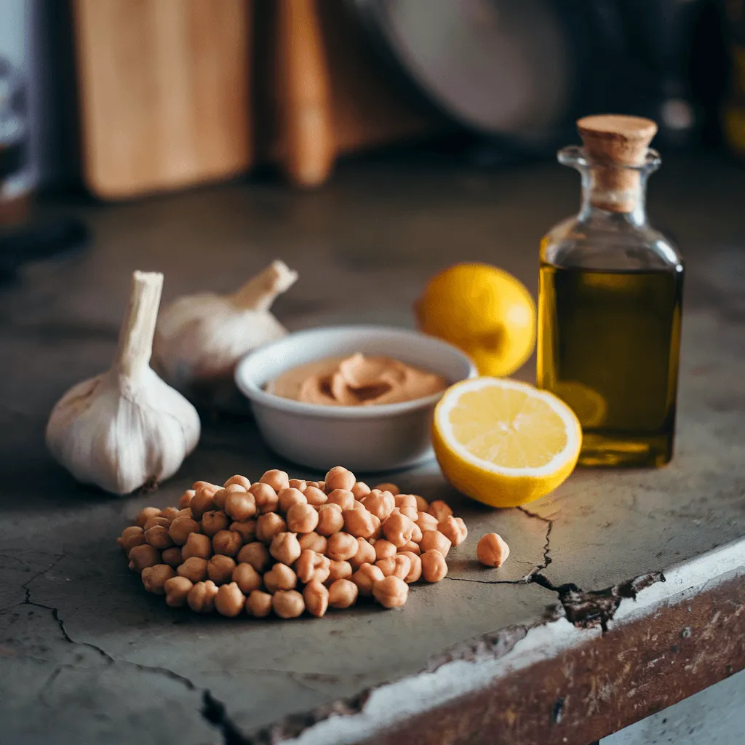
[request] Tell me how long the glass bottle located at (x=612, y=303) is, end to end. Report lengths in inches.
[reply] 6.1 inches.
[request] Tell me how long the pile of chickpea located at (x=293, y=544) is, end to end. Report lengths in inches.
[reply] 5.8 inches.
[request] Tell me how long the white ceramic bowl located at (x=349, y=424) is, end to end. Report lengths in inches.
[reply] 4.0 inches.
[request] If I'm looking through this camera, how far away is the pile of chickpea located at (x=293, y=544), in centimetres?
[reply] 62.6 centimetres.
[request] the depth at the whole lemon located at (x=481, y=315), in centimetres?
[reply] 80.3 centimetres.
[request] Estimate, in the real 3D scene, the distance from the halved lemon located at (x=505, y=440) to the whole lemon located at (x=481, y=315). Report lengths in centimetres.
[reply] 12.4 centimetres.
